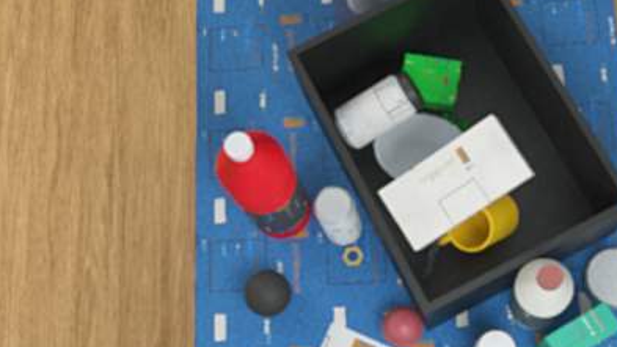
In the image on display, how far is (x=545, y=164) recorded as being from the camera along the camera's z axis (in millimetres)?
1347

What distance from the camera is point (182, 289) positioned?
2.064m

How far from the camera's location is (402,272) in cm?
116.5

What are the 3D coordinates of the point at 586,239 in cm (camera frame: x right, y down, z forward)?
(36.6, 8.7, 122.1)

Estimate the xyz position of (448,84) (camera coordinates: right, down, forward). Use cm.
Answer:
(20.6, -13.2, 137.2)

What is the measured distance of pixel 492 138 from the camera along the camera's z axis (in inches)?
45.72

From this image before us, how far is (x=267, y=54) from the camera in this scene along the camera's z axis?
1.461m

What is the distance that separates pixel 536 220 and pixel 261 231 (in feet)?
1.303

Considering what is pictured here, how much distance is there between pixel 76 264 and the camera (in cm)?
211.4

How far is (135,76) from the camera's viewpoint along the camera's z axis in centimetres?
222.4

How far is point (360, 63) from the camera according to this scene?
1390 millimetres

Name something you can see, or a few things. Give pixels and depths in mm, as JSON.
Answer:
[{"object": "box", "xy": [456, 182], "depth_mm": 1175}, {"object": "can", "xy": [614, 278], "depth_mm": 1257}, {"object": "ball", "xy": [267, 292], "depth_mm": 1288}]
